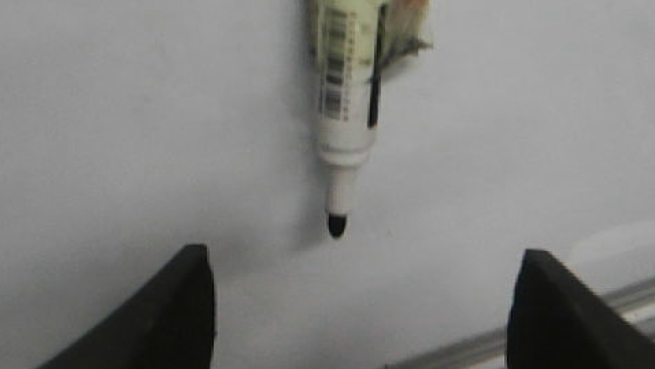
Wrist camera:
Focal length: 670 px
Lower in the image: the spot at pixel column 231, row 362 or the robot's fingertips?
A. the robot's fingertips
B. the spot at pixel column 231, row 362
B. the spot at pixel column 231, row 362

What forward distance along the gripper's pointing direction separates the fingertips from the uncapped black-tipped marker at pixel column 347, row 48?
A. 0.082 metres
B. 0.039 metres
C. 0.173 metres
B. 0.039 metres

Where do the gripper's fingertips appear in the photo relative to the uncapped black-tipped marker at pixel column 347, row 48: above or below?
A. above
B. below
B. below

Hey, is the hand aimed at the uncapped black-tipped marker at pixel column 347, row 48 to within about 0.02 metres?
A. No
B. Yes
A. No

